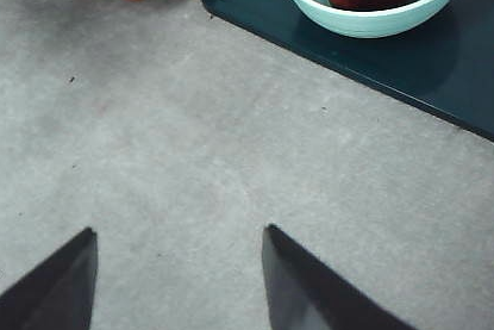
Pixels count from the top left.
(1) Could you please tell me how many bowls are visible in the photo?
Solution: There is one bowl visible.
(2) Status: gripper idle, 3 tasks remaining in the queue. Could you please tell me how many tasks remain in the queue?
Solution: 3 tasks
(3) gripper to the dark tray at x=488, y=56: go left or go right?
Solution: Right
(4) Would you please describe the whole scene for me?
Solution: The photo looks down on a mottled grey surface, with two dark gripper fingers reaching in from the bottom edge. At the upper right, a light mint-coloured bowl holding something dark reddish-brown sits on a dark tray. A bit of something orange-red is just visible at the top edge.
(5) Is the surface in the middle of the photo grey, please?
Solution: Yes, the surface in the middle is grey.
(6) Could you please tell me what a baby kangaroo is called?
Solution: A joey
